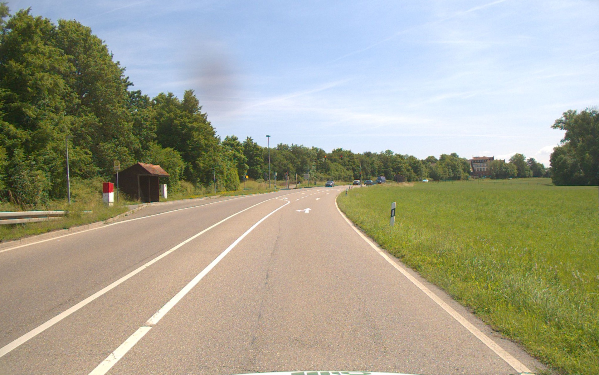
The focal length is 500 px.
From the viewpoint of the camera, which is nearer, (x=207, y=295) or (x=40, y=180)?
(x=207, y=295)

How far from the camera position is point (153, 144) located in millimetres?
52604

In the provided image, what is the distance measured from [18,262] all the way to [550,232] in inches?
514

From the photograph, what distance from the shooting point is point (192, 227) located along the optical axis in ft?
56.6

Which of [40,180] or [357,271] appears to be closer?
[357,271]

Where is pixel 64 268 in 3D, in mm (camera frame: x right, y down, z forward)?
(-4242, 1420, 8906)

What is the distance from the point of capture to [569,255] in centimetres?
986

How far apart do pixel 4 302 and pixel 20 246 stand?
640 centimetres

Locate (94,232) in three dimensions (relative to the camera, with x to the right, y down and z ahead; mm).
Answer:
(-6308, 1390, 15135)

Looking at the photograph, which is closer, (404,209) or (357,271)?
(357,271)

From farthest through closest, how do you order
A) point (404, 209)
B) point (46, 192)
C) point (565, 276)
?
point (46, 192) > point (404, 209) > point (565, 276)

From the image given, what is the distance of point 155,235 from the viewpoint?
47.6 feet

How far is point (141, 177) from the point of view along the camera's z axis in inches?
1774

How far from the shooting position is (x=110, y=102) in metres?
39.2

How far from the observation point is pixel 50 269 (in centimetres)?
885

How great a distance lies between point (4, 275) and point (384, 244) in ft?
26.6

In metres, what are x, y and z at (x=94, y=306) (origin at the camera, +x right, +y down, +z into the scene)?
(-2.58, 1.42, 6.19)

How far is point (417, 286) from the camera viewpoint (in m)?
7.48

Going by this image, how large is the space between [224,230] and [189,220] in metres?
4.35

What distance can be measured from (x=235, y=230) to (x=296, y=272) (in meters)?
8.09

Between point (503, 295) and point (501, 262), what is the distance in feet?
4.67

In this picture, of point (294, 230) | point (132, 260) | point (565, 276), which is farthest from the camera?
point (294, 230)

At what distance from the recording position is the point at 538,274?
726 cm
